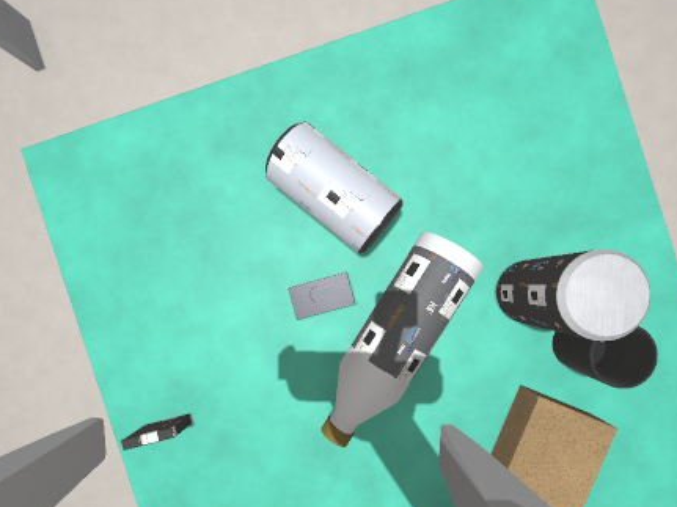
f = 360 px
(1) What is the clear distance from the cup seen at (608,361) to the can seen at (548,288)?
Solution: 0.015 m
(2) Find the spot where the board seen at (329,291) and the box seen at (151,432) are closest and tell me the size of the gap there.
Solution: 0.155 m
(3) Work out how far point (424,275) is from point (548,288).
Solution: 0.096 m
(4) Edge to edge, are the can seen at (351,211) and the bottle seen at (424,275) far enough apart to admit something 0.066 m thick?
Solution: Nope
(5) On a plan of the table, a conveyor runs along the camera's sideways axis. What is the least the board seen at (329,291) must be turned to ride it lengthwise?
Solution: 15 degrees
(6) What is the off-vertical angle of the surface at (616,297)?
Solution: 90 degrees
